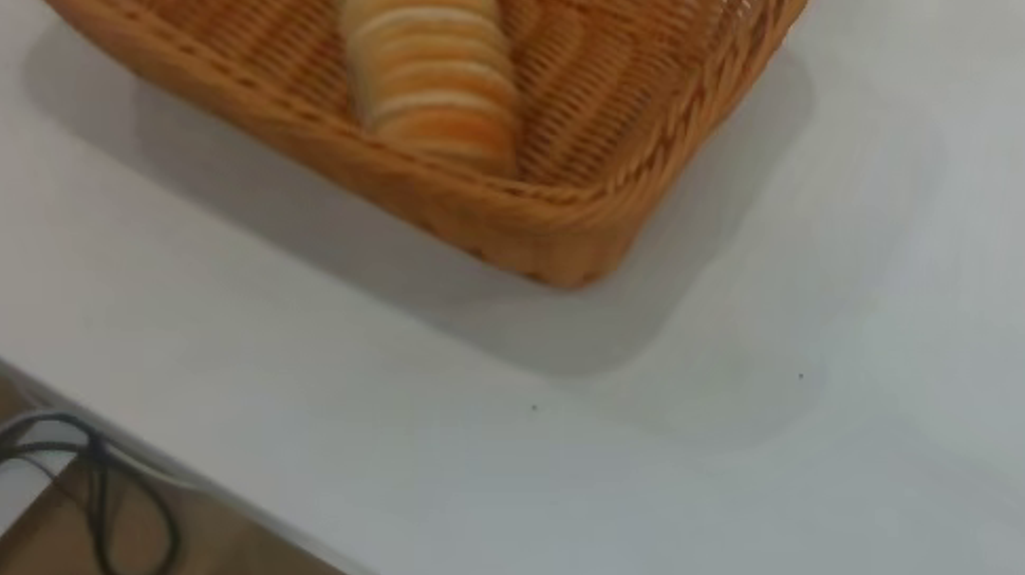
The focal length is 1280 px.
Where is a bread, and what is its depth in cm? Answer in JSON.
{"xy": [427, 49], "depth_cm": 48.7}
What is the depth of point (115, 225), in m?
0.514
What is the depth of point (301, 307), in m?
0.498
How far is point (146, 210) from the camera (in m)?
0.518
